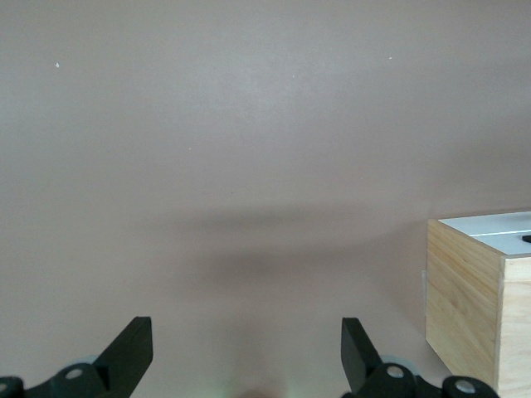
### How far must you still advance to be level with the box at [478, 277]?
approximately 29.2cm

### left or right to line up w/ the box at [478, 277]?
right

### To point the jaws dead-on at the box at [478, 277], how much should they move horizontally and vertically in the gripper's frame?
right 31.4cm and down 7.2cm

